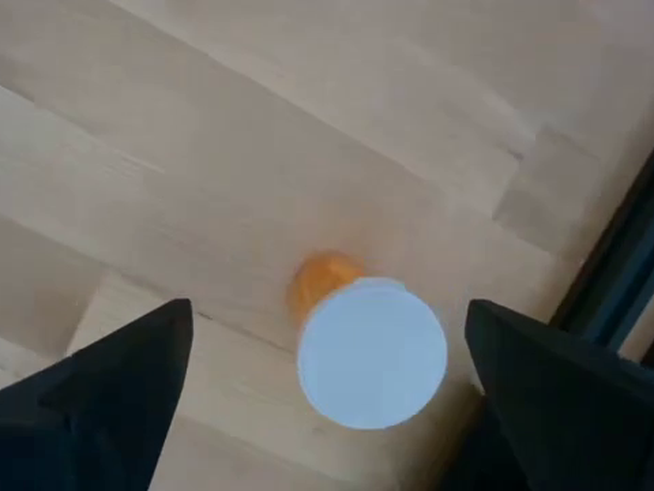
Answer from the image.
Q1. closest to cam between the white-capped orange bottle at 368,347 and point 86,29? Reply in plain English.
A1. The white-capped orange bottle at 368,347 is nearer the lens.

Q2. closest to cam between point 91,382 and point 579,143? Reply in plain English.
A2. Point 91,382 is nearer the lens.

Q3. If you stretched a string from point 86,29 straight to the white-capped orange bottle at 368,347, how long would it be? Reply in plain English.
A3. approx 15.7 cm

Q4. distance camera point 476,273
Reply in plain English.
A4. 20.6 cm, roughly.

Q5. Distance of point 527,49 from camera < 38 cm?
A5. Yep.

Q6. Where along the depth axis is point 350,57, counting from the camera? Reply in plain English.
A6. Estimated at 18.0 cm.

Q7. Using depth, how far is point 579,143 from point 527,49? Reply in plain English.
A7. Approximately 4.8 cm.

